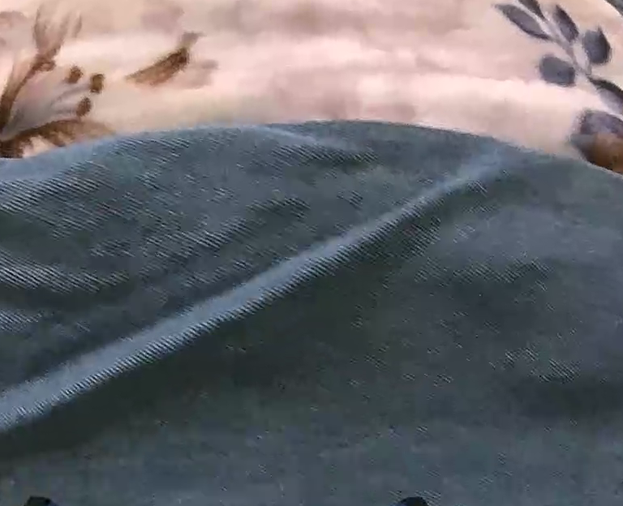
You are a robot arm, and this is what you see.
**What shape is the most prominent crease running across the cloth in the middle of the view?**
It is a long, narrow diagonal ridge.

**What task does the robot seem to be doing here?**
It seems to be handling a piece of cloth, perhaps to fold or straighten it.

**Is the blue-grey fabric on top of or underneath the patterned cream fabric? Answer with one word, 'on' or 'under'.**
On

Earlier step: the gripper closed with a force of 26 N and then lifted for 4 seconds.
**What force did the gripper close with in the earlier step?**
The gripper closed with a force of 26 N.

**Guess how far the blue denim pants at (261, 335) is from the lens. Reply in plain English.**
Somewhere near 14.1 centimetres.

